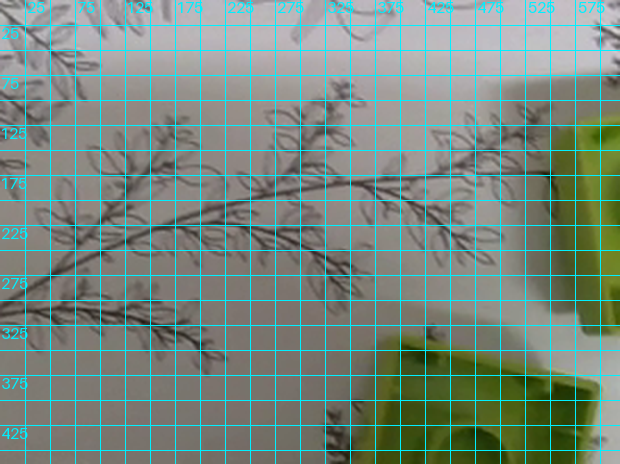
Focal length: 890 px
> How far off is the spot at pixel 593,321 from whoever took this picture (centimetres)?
13.5 centimetres
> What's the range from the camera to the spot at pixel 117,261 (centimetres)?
13.4 centimetres
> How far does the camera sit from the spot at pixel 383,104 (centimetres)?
14.3 centimetres
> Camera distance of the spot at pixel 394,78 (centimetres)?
14.4 centimetres
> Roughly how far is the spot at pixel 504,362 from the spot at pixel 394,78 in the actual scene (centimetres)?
4.8 centimetres
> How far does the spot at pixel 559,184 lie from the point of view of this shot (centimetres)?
14.3 centimetres
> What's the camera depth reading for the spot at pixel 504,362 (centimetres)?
12.7 centimetres
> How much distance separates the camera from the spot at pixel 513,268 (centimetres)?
14.3 centimetres
